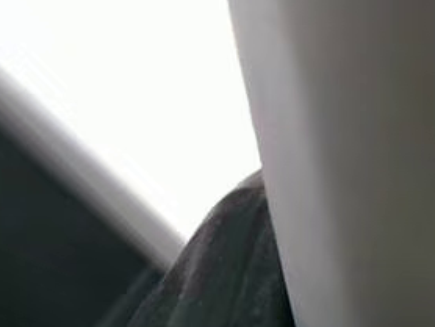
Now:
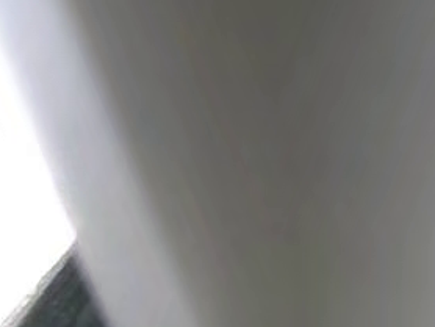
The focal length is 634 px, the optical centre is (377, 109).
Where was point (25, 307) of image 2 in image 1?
on the gripper
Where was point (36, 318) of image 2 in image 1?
on the gripper
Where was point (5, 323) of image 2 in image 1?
on the gripper
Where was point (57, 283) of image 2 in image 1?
on the gripper
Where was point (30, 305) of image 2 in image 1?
on the gripper
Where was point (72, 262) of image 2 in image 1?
on the gripper
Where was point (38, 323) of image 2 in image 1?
on the gripper
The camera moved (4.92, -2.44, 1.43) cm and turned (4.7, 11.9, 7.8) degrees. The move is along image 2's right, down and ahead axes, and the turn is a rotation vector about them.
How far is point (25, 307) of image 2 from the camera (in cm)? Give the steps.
Match in image 1: it moves with the camera, so can't triangulate
Estimated depth ≈ 6.7 cm
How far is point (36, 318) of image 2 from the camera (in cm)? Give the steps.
Match in image 1: it moves with the camera, so can't triangulate
Estimated depth ≈ 6.5 cm
